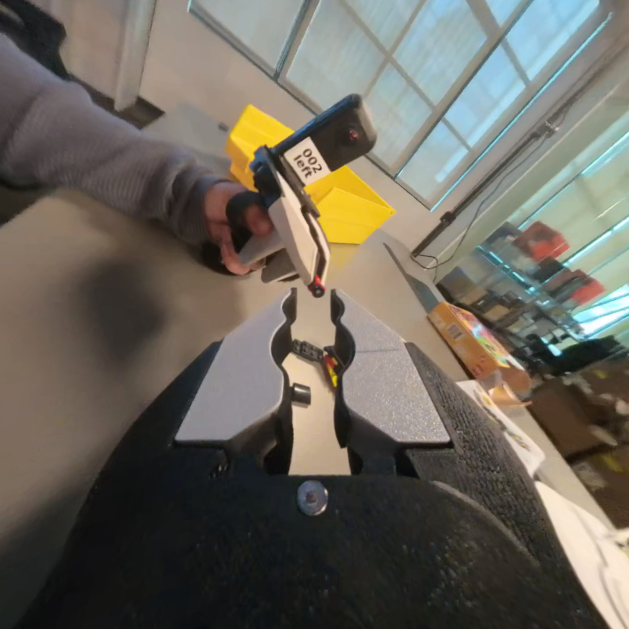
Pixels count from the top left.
- What's the depth to the spot at (x=191, y=368)?
(1) 0.376 meters
(2) 0.178 meters
(3) 0.084 meters
- 3
- Which is more close to camera, the spot at (x=525, y=384) or the spot at (x=419, y=131)?
(1) the spot at (x=525, y=384)
(2) the spot at (x=419, y=131)
- 1
- For the spot at (x=588, y=60) and the spot at (x=285, y=204), which is farther from the camera?
(1) the spot at (x=285, y=204)
(2) the spot at (x=588, y=60)
- 2
- distance from the spot at (x=20, y=435) to the spot at (x=118, y=428)?
(1) 0.085 meters
(2) 0.023 meters
(3) 0.055 meters
(4) 0.035 meters
- 4
- How far does the spot at (x=285, y=204) sit from the spot at (x=191, y=368)?
(1) 0.129 meters
(2) 0.299 meters
(3) 0.196 meters
(4) 0.085 meters
- 1
- What is the depth value of the spot at (x=118, y=428)?
(1) 0.091 meters
(2) 0.138 meters
- 2
